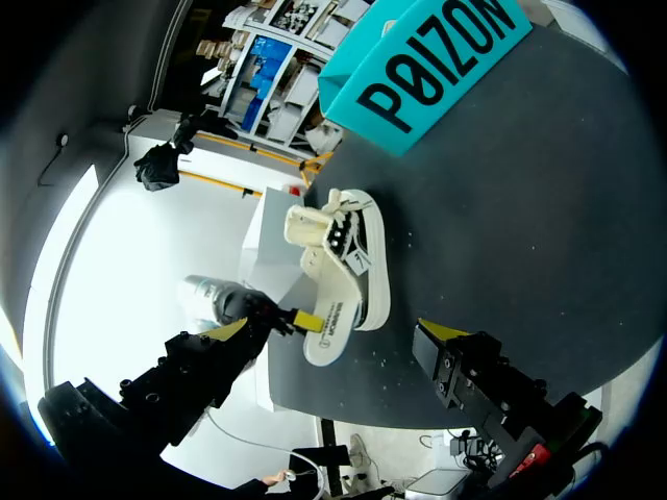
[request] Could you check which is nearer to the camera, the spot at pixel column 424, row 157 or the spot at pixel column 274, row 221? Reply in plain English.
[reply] Between the spot at pixel column 424, row 157 and the spot at pixel column 274, row 221, the one more in the foreground is the spot at pixel column 424, row 157.
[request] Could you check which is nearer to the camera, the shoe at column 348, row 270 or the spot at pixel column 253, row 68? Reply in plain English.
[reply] Between the shoe at column 348, row 270 and the spot at pixel column 253, row 68, the one more in the foreground is the shoe at column 348, row 270.
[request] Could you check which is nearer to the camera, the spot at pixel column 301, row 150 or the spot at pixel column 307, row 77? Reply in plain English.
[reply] Between the spot at pixel column 301, row 150 and the spot at pixel column 307, row 77, the one more in the foreground is the spot at pixel column 307, row 77.
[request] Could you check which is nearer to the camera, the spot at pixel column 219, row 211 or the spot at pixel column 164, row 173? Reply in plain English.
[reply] Between the spot at pixel column 219, row 211 and the spot at pixel column 164, row 173, the one more in the foreground is the spot at pixel column 164, row 173.
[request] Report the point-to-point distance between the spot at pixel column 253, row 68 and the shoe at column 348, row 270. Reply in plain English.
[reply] Measured point to point, the spot at pixel column 253, row 68 and the shoe at column 348, row 270 are 2.72 m apart.
